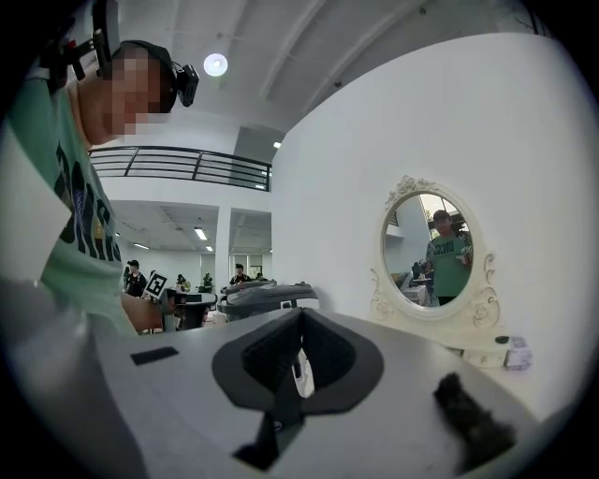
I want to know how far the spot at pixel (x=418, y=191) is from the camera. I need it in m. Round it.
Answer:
0.57 m
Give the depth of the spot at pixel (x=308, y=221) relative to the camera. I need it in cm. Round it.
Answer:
151 cm
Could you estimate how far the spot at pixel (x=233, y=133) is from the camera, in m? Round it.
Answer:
3.11 m
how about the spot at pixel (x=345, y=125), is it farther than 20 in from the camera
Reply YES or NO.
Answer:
YES
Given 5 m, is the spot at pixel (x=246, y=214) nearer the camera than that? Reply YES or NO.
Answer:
YES
